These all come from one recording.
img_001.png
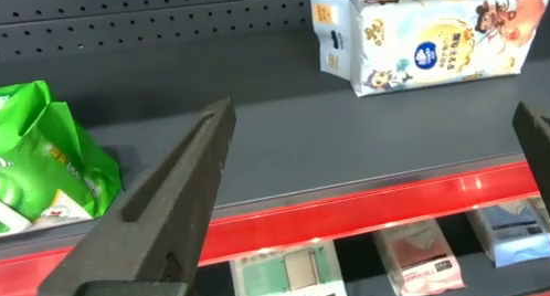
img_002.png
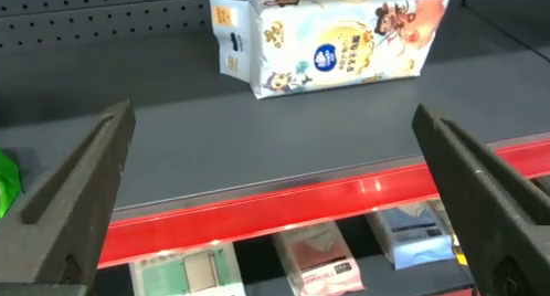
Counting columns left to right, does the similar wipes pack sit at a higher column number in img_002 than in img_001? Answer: no
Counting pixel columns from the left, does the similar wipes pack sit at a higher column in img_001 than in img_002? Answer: yes
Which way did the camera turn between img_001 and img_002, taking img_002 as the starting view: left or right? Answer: left
